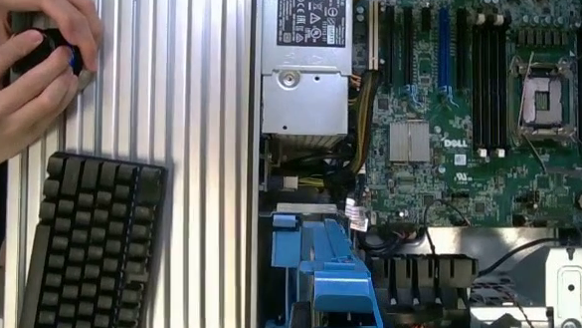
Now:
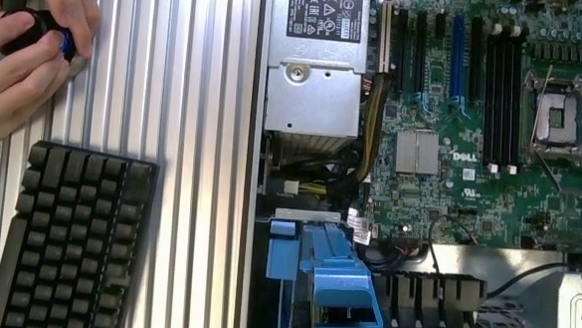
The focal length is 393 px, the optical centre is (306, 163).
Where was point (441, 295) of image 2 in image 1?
[436, 274]
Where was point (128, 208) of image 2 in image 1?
[142, 210]
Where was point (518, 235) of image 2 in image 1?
[510, 214]
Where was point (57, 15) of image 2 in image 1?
[67, 34]
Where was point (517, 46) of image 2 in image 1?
[501, 34]
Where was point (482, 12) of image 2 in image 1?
[465, 3]
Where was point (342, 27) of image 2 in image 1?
[328, 33]
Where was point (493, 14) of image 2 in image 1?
[477, 4]
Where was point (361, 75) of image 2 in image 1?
[348, 77]
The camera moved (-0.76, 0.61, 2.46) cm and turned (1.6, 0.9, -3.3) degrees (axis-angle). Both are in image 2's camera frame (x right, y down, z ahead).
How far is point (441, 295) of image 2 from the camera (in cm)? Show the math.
In image 1: (436, 274)
Lens distortion: small
With the camera's turn undone = (436, 274) rotated by (-1.6, -0.9, 3.3) degrees = (423, 293)
Shift in x = 423 - 441 = -18 px
Pixels from centre = 423 - 306 = 117 px
Depth = (focal length * move right - pixels from centre * move ahead) / shift = (393 * (-0.76) - 117 * 2.46) / (-18) = (-298.68 - 287.82) / (-18) = -586.5 / (-18) = 32.6 cm
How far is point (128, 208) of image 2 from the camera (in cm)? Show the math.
In image 1: (142, 210)
Lens distortion: small
With the camera's turn undone = (142, 210) rotated by (-1.6, -0.9, 3.3) degrees = (131, 212)
Shift in y = 212 - 208 = 4 px, too small to triangulate
Depth: about 37.5 cm
